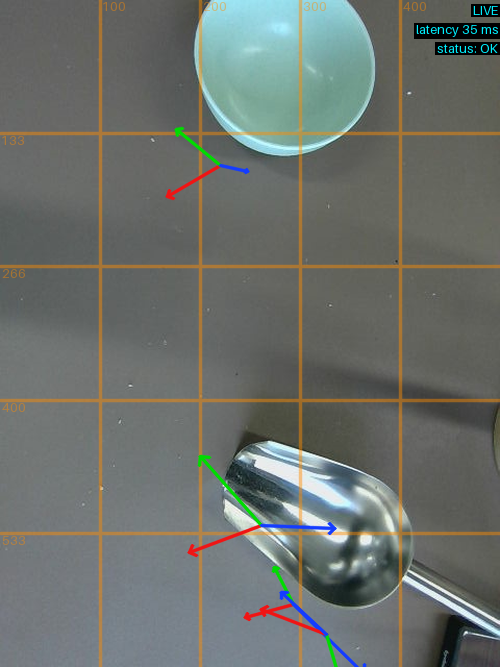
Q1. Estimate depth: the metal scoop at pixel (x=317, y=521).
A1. Approximately 347 millimeters.

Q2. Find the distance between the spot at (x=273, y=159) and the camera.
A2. I'd estimate 401 millimeters.

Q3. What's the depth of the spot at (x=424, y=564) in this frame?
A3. It's roughly 405 millimeters from the lens.

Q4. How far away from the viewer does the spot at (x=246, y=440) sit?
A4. Estimated at 389 millimeters.

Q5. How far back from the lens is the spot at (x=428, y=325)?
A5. That's 414 millimeters.

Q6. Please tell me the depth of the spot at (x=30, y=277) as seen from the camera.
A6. Close to 371 millimeters.

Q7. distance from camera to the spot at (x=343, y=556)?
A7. It's 344 millimeters away.

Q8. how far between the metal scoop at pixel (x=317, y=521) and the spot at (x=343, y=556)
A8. I get 30 millimeters.

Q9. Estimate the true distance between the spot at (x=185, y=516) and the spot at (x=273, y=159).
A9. roughly 298 millimeters

